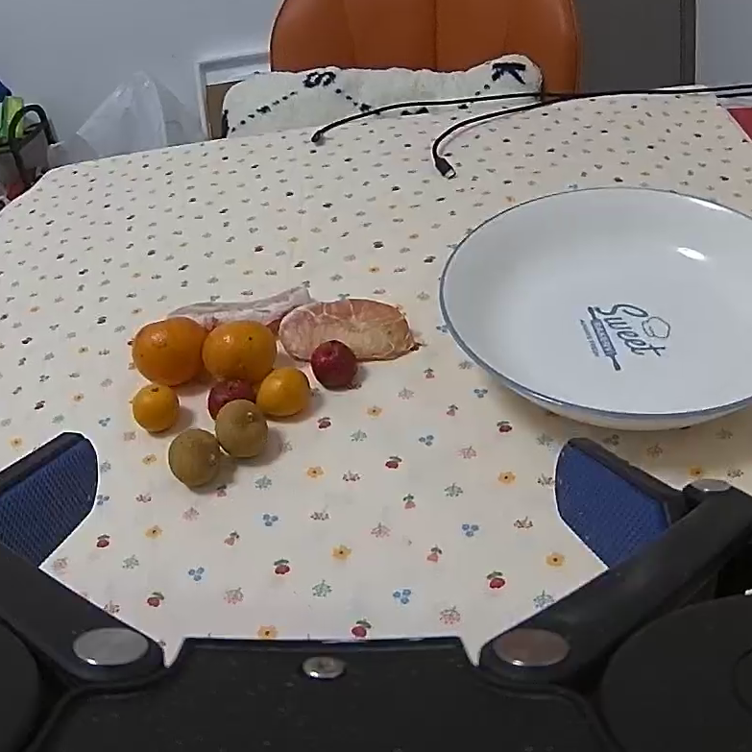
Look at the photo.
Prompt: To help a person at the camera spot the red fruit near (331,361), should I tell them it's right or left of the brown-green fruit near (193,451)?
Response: Right

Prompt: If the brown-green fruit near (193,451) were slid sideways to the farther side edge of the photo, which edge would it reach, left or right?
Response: Right

